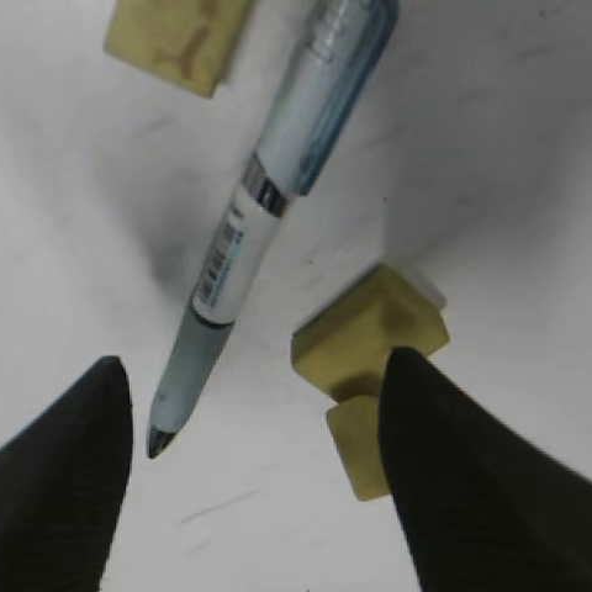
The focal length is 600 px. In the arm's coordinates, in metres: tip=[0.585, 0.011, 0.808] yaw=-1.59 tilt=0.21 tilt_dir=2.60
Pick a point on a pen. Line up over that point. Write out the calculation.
Pen: pixel (260, 223)
Where the gripper would land: (269, 291)
Error right in the picture: about -0.002 m
Error up in the picture: about 0.021 m
Picture right, in the arm's axes = (cos(yaw), sin(yaw)) = (cos(-1.59), sin(-1.59)) = (-0.019, -1.000)
Picture up, in the arm's axes = (-sin(yaw), cos(yaw)) = (1.000, -0.019)
Move = error right * picture right + error up * picture up = -0.002 * (-0.019, -1.000) + 0.021 * (1.000, -0.019) = (0.021, 0.002) m
Goal = tip + move = (0.585, 0.011) + (0.021, 0.002) = (0.606, 0.013) m
Length of the move = sqrt(0.021^2 + 0.002^2) = 0.021 m
Lined up before the move (within 0.02 m)? 0.021 >= 0.02, so no
